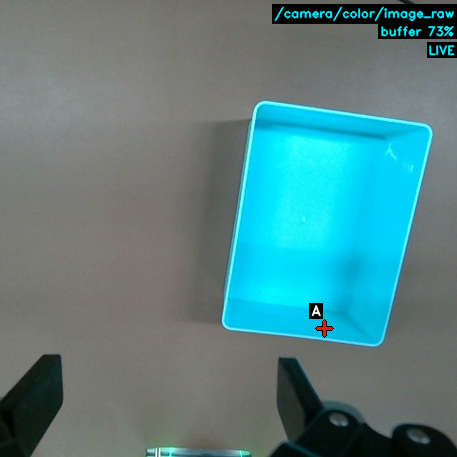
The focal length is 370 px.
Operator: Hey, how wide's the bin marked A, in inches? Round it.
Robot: approx. 10 in
